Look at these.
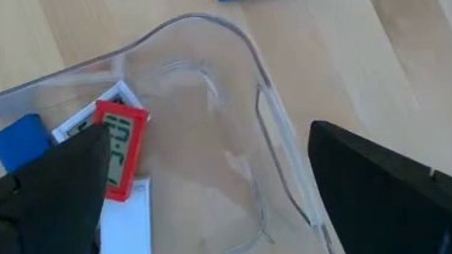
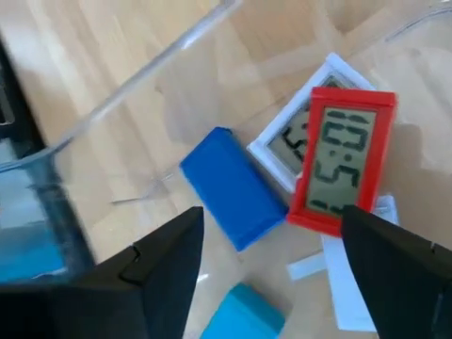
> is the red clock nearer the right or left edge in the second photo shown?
right
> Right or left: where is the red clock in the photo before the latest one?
left
